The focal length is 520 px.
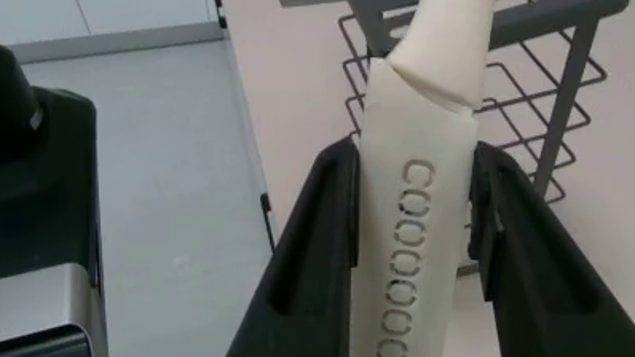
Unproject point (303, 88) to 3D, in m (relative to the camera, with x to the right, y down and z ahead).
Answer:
(-0.013, -0.089, 0.522)

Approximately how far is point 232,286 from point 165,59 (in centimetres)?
91.6

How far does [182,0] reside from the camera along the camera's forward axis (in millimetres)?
1659

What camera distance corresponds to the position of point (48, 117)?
18.30 inches

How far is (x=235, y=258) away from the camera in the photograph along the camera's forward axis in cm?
126.3

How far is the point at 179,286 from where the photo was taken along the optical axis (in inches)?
48.40

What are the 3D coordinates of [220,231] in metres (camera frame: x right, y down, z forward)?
(-0.233, 0.131, 1.316)

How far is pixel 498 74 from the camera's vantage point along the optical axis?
510 millimetres

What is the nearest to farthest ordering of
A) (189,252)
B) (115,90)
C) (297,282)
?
(297,282), (189,252), (115,90)

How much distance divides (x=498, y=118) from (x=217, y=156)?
110.4 cm

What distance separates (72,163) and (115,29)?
1.379m

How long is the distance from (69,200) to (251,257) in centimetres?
86.4

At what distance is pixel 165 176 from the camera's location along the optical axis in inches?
57.27

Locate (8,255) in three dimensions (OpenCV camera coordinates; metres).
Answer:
(-0.208, 0.053, 0.380)

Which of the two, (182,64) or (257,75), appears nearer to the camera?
(257,75)

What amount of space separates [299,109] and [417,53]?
1.301 ft

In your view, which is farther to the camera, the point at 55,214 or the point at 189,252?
the point at 189,252

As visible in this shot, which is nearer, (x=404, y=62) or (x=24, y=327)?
(x=404, y=62)

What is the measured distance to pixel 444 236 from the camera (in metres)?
0.120

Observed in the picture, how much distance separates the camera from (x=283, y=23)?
23.79 inches

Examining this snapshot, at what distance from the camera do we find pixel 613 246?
14.40 inches

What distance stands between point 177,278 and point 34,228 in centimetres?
87.7

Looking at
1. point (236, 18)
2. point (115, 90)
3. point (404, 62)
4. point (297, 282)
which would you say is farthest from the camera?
point (115, 90)
